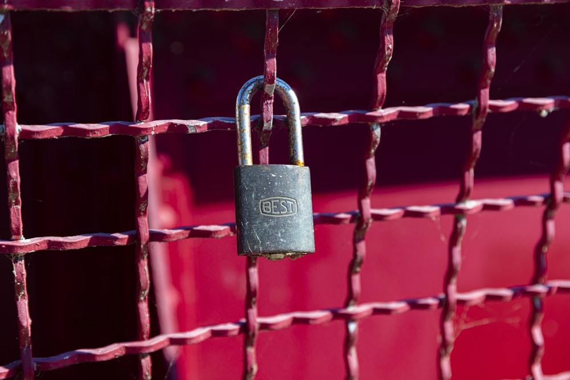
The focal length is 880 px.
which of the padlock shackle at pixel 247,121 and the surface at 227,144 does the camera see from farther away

The surface at 227,144

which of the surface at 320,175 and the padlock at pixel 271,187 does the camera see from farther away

The surface at 320,175

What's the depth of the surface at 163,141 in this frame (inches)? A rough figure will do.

Approximately 23 inches

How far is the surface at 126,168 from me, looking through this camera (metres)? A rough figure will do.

Approximately 0.60 metres

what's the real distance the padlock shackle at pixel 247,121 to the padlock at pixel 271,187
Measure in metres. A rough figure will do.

Approximately 0.04 metres

